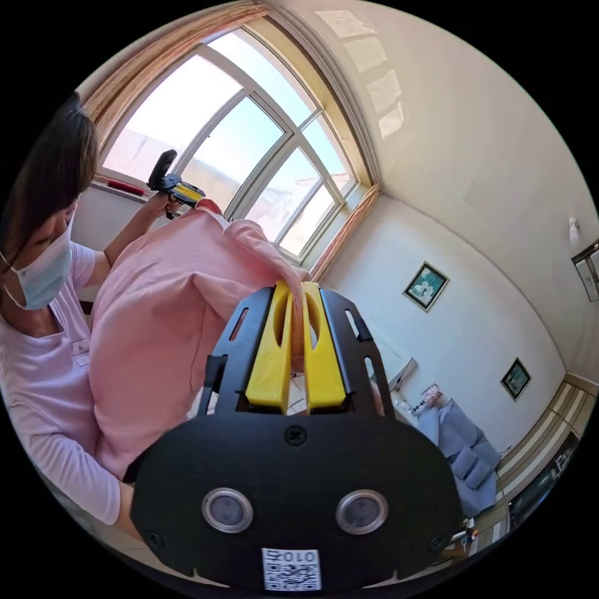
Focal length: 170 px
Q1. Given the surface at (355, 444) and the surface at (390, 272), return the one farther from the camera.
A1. the surface at (390, 272)

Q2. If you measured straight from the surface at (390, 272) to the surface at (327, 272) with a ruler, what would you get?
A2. 1.01 m

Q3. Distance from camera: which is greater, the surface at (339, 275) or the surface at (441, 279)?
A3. the surface at (339, 275)

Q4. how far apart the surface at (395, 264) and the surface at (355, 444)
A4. 2.65 m

